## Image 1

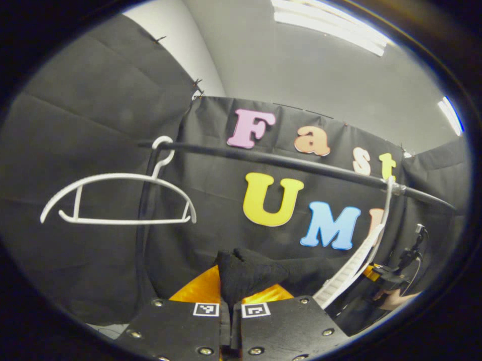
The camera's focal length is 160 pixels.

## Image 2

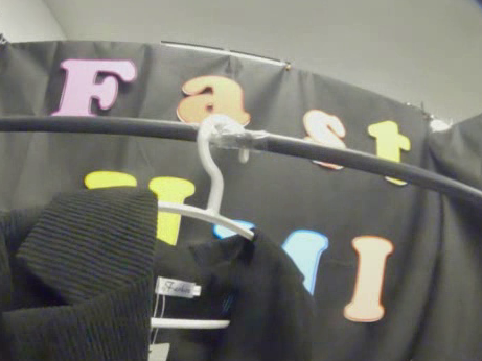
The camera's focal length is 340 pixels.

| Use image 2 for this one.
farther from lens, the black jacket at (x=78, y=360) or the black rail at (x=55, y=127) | The black rail |
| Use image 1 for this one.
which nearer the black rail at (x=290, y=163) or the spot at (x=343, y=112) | The black rail at (x=290, y=163) |
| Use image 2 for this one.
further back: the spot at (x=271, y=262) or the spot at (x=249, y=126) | The spot at (x=249, y=126) |
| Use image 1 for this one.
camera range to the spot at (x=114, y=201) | 24.2 inches |
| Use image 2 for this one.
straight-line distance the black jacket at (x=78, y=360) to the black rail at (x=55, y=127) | 10.2 inches |
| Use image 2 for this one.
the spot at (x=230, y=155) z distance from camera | 44.3 inches |
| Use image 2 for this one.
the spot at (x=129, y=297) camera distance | 5.9 inches |
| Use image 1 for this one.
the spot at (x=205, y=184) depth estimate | 36.5 inches |
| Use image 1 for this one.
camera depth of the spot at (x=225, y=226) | 32.6 inches |
